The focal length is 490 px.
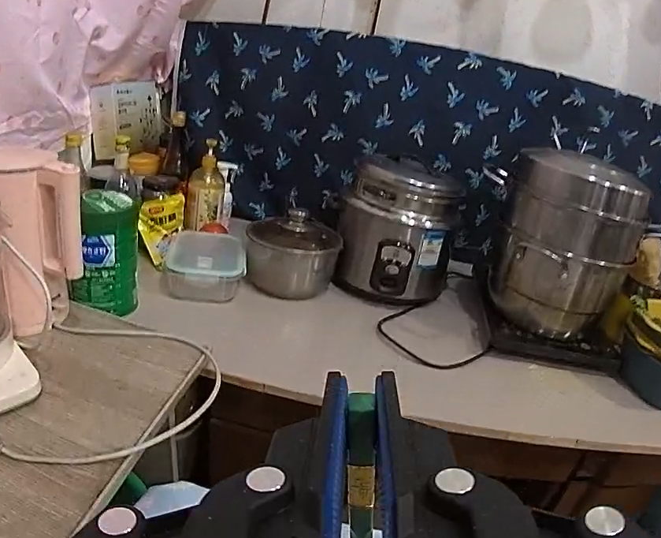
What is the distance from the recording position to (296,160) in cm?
119.3

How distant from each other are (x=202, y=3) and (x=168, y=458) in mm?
1064

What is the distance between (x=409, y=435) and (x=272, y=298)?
0.824 metres

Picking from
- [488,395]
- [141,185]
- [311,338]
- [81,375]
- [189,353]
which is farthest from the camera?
[141,185]

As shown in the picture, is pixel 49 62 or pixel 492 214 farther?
pixel 492 214

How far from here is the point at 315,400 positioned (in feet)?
2.184

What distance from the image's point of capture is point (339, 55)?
3.460 feet

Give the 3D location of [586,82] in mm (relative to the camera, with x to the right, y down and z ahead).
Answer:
(599, -440, 968)

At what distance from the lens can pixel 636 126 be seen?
0.983m

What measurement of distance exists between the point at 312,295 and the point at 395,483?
2.834 ft

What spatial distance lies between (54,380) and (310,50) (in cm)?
89.2

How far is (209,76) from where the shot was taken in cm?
113.5

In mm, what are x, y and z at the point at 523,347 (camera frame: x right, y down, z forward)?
(352, 145, 832)

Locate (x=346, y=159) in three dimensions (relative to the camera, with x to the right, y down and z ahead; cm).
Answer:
(3.7, -26.5, 115.7)

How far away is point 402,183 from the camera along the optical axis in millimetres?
880

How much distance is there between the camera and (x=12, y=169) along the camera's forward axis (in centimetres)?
51.7

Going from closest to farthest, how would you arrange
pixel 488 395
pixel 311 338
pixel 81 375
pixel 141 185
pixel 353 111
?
pixel 81 375 → pixel 488 395 → pixel 311 338 → pixel 141 185 → pixel 353 111

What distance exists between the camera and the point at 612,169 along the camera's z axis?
2.428 feet

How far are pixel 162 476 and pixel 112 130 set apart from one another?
0.712 metres

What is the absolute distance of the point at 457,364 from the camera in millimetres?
788

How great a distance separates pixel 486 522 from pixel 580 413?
0.768 m

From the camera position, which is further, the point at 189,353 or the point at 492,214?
the point at 492,214
